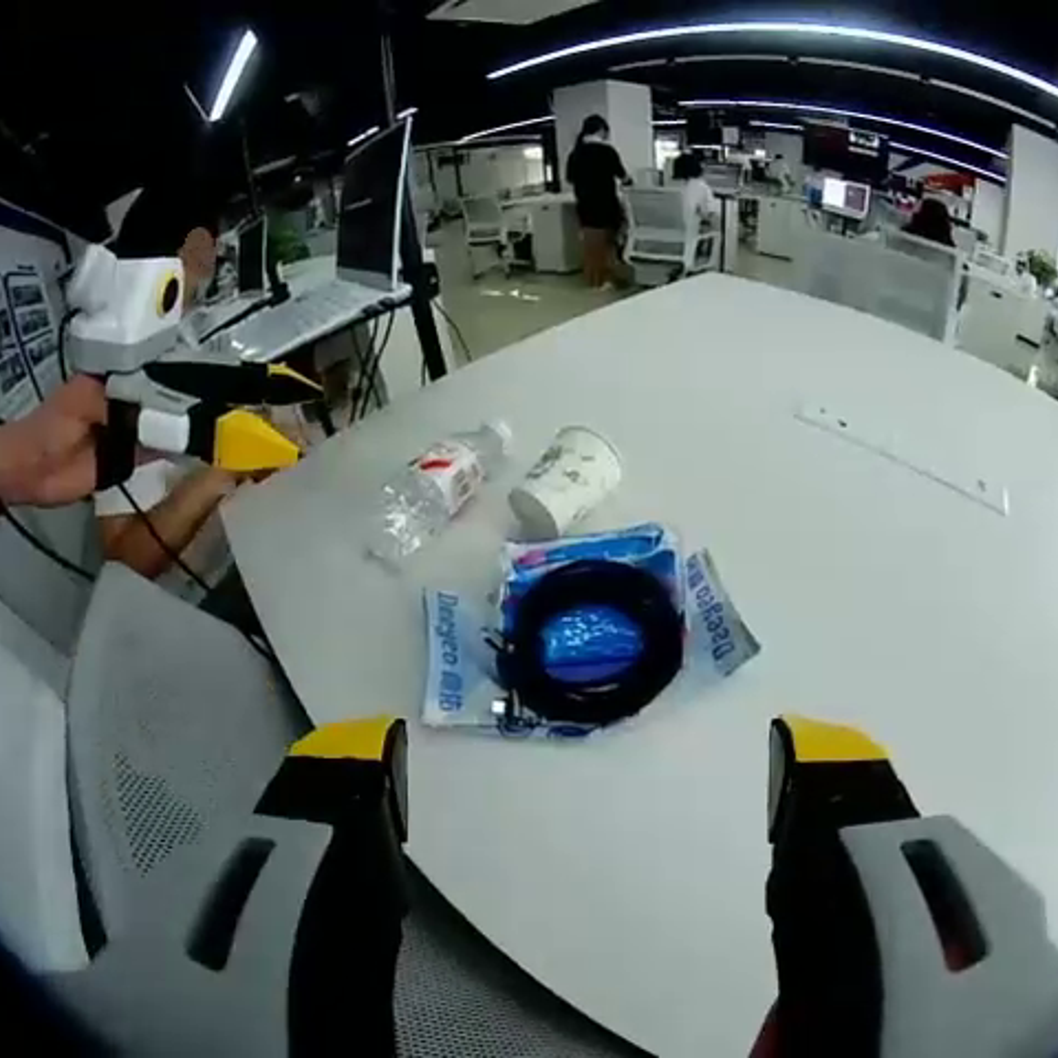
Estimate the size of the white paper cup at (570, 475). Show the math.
Real size ≈ 9.6 cm
Endpoints: (520, 526), (604, 442)
Size in the image = √((604 - 520)² + (526 - 442)²) = 119 px
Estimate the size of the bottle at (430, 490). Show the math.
Real size ≈ 16.9 cm
Endpoints: (371, 549), (499, 422)
Size in the image = √((499 - 371)² + (549 - 422)²) = 180 px
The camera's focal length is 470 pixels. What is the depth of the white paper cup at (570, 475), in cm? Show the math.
Depth = focal length × real size / size in the image = 470 × 9.6 / 119 = 37.9 cm
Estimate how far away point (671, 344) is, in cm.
67.5
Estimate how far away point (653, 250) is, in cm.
256.5
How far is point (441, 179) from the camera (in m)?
4.329
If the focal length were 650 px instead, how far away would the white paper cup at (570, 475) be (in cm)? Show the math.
Depth = focal length × real size / size in the image = 650 × 9.6 / 119 = 52.4 cm
